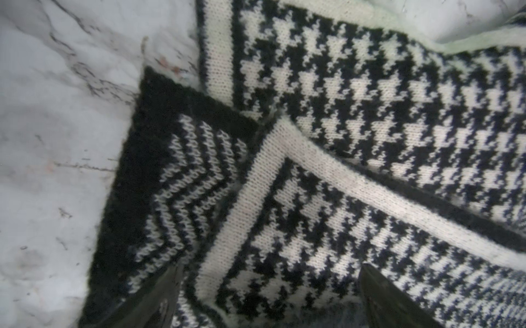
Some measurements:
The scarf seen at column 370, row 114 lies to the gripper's right.
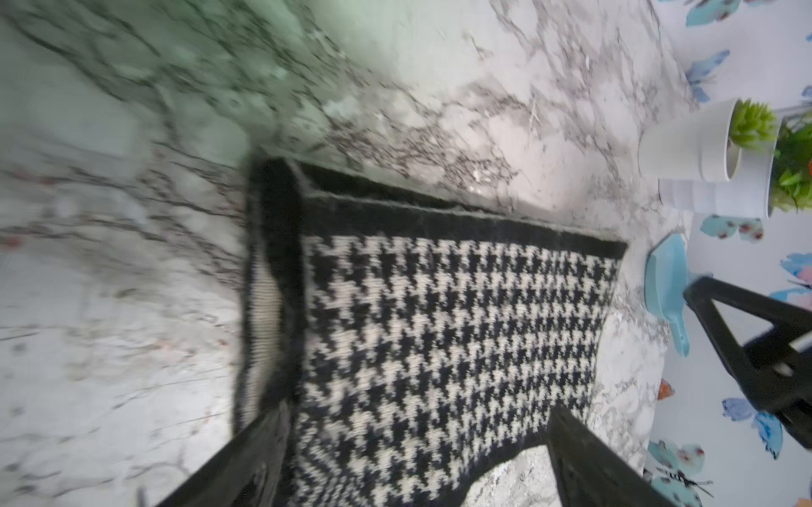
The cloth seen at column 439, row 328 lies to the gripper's right.
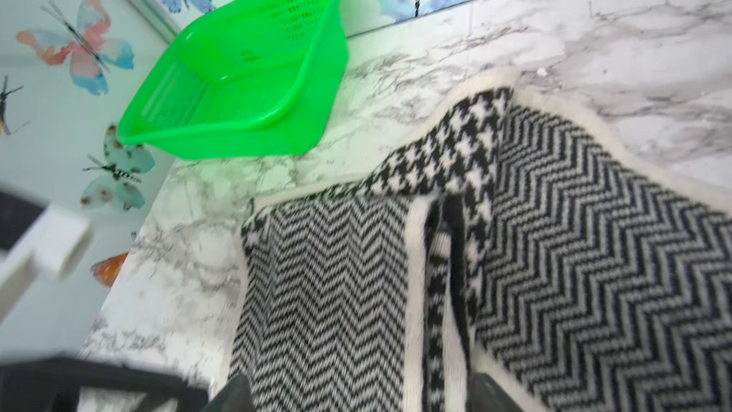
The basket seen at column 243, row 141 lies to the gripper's left.
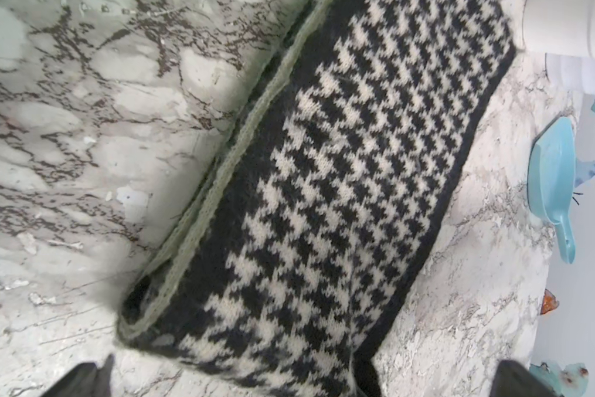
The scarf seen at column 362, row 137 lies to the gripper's right.
